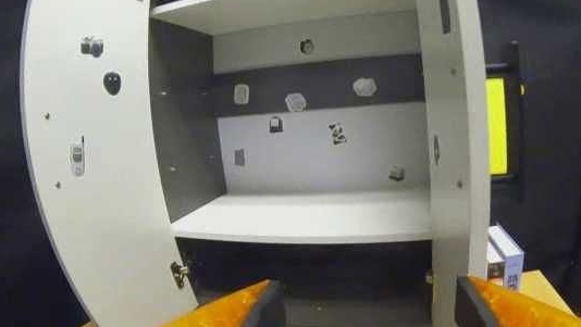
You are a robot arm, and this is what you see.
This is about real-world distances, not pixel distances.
dist pixel (378, 105) to pixel (305, 22): 28 centimeters
dist pixel (184, 188) to pixel (404, 250): 51 centimeters
dist pixel (549, 77) to pixel (421, 134): 52 centimeters
lens-to-pixel (378, 105) distance: 74 centimeters
pixel (184, 188) range from camera: 71 centimeters
